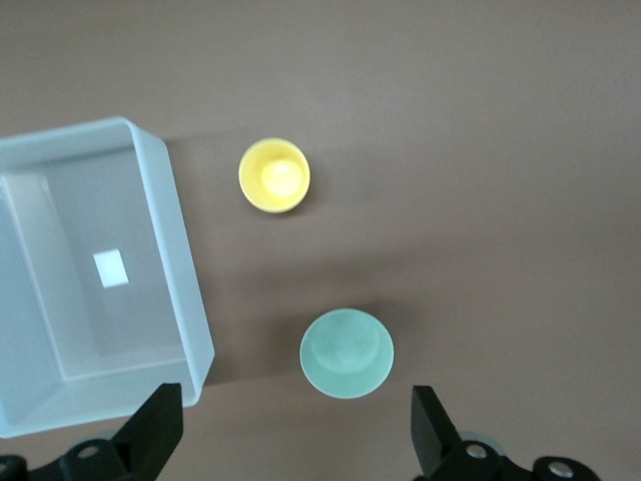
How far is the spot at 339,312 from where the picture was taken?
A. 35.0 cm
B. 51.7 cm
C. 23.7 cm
B
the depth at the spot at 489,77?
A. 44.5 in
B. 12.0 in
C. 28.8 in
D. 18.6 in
D
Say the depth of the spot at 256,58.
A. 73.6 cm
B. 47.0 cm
B
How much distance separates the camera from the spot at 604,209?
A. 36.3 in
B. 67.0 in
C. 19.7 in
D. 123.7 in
C
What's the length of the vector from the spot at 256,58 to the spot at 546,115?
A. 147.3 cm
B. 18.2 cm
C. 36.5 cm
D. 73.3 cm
C
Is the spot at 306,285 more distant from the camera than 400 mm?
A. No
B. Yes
B
